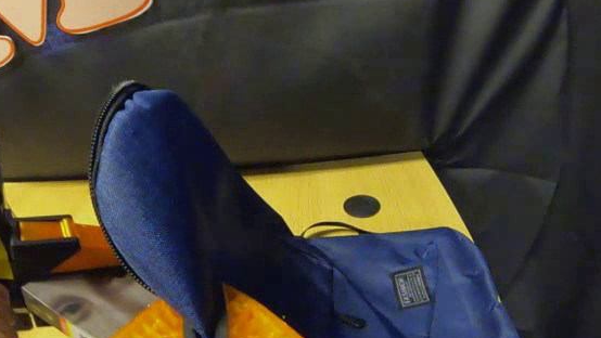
pixel x=278, y=141 → the open schoolbag at x=408, y=311 length - 14 in.
depth to the open schoolbag at x=408, y=311 - 11 in.
d(pixel x=146, y=33, pixel x=430, y=178) - 20 in.
pixel x=411, y=211 observed depth - 19 in.
camera proximity pixel x=278, y=141 vs pixel x=146, y=33 - Pixel x=146, y=33.
direct distance pixel x=383, y=151–pixel x=303, y=109 - 7 in.
